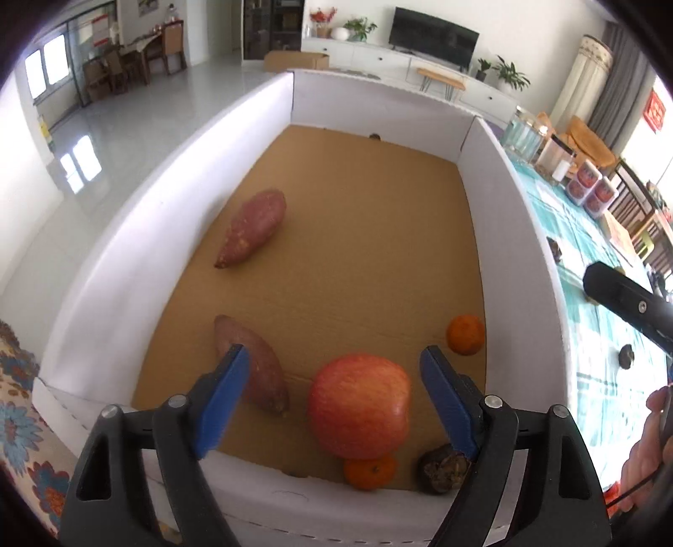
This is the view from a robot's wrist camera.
Need depth of the white-walled cardboard box at <511, 236> from the camera. Measure in inches. Format: JSON
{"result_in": 7.5}
Estimate the camera's range to the spot at pixel <302, 269>. Measure in inches. Format: JSON
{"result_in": 8.9}
Which is farther from the spot the photo was taken from, the spot at pixel <358, 303> or the big red-orange apple? Format: JSON
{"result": "spot at pixel <358, 303>"}
Which is farther out, the spot at pixel <258, 397> or the spot at pixel <362, 280>? Format: JSON
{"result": "spot at pixel <362, 280>"}
